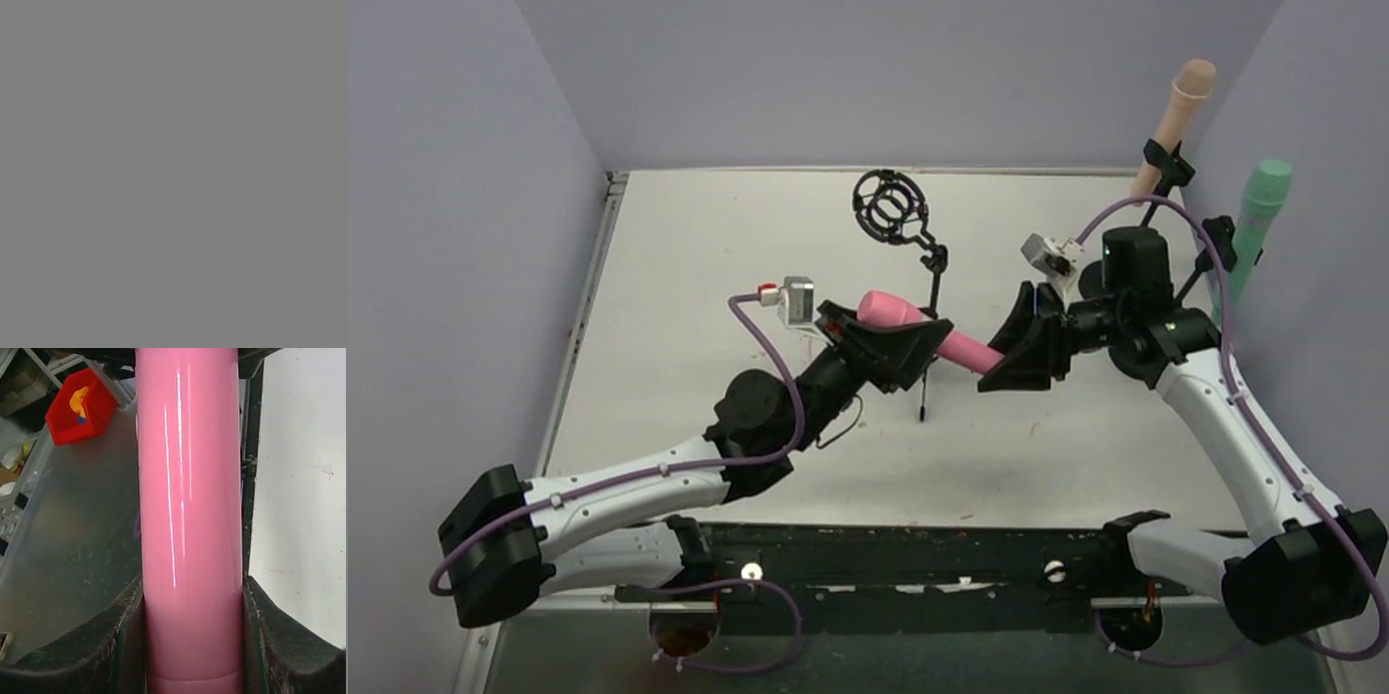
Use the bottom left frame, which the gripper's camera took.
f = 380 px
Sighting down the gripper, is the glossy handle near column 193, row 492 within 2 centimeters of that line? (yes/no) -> no
